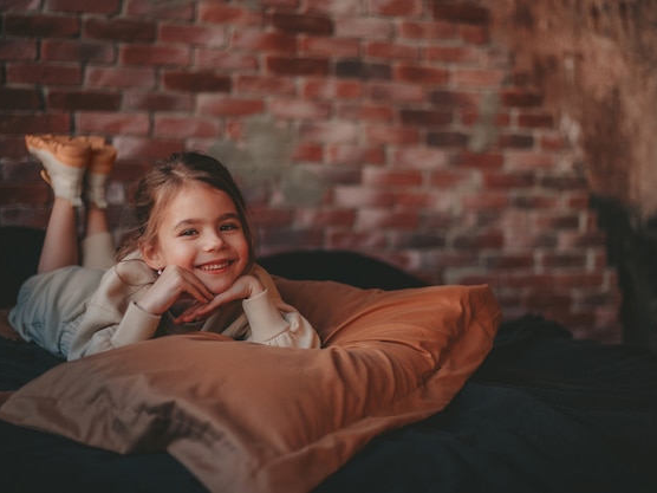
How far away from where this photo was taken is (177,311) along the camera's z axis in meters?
1.51

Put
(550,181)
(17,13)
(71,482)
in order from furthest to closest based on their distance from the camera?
(550,181), (17,13), (71,482)

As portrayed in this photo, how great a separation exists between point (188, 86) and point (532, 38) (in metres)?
1.16

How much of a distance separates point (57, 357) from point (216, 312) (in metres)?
0.37

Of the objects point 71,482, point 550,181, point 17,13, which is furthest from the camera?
point 550,181

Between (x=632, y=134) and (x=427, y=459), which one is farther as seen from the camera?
(x=632, y=134)

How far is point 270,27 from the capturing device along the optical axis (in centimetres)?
218

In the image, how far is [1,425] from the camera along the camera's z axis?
98 cm

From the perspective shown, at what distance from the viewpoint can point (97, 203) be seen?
187cm

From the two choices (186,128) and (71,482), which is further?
(186,128)

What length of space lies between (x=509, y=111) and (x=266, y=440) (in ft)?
5.96

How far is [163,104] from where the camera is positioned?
2.13 meters

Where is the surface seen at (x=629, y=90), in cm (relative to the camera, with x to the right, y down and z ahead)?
(91, -47, 205)

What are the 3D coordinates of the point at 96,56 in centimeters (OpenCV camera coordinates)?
(-71, -58, 208)

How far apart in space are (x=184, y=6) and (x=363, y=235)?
0.92m

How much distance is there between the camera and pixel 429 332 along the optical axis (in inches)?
49.2

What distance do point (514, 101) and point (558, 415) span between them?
5.10 ft

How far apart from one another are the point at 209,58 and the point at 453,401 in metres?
1.43

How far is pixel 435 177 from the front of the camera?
90.7 inches

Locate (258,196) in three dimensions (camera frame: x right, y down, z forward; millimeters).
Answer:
(-226, -159, 2189)

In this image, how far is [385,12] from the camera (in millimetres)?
2261

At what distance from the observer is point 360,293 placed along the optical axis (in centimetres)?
158

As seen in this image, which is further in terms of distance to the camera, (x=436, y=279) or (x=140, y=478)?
(x=436, y=279)
